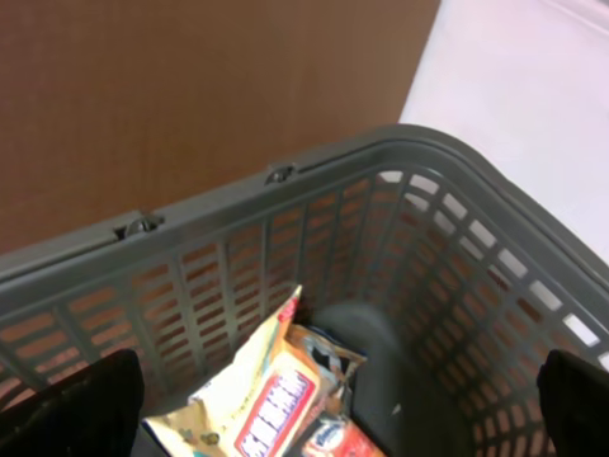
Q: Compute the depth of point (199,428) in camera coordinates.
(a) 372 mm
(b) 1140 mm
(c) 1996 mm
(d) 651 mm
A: a
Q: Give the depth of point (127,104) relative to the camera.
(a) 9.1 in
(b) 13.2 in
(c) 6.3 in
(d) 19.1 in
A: b
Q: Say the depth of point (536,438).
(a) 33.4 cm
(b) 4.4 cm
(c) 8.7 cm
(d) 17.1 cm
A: a
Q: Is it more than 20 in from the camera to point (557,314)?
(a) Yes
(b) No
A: b
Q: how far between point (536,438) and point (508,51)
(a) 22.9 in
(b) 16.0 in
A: b
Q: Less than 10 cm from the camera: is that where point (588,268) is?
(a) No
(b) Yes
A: a
